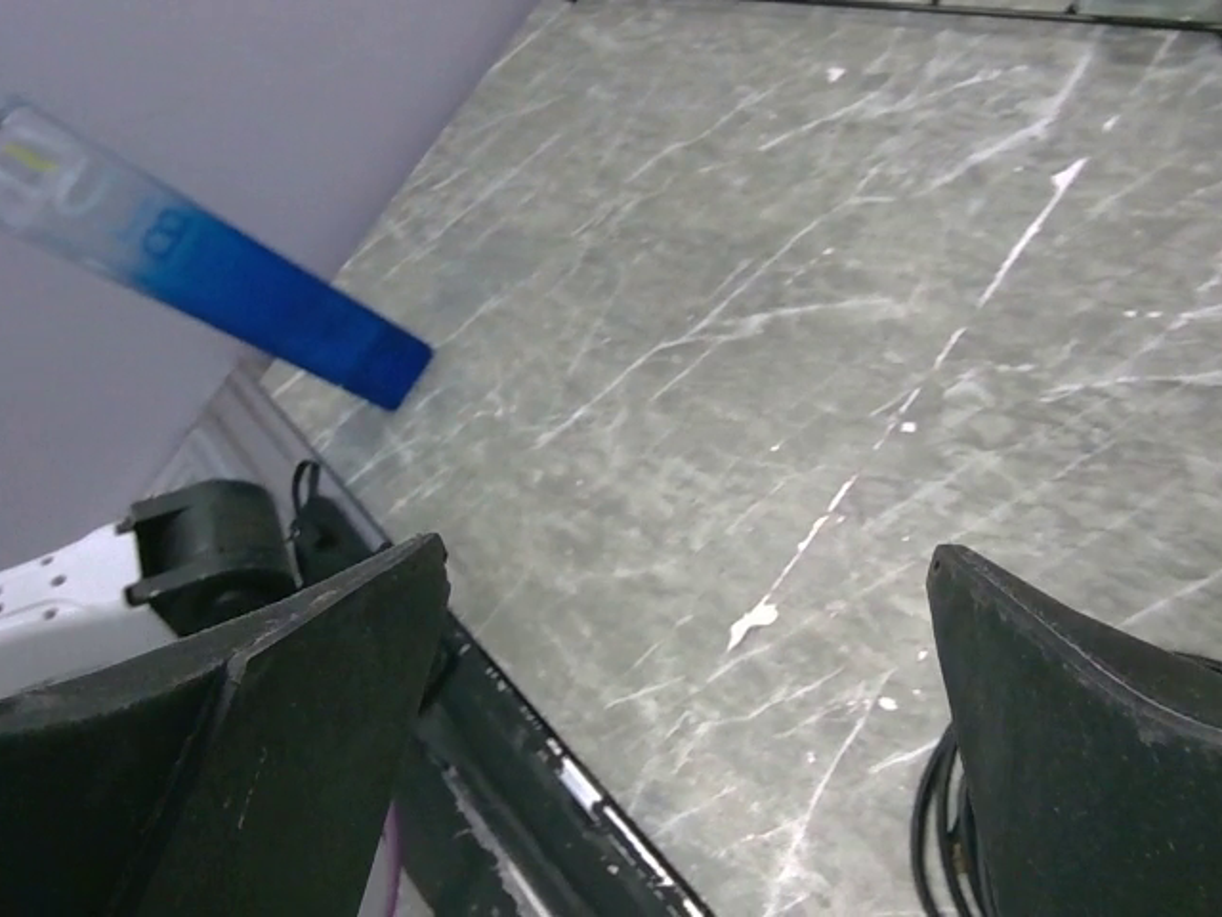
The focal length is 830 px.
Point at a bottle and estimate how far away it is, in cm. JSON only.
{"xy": [44, 186], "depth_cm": 41.0}
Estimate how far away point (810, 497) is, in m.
0.45
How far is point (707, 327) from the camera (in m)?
0.52
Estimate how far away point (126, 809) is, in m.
0.07
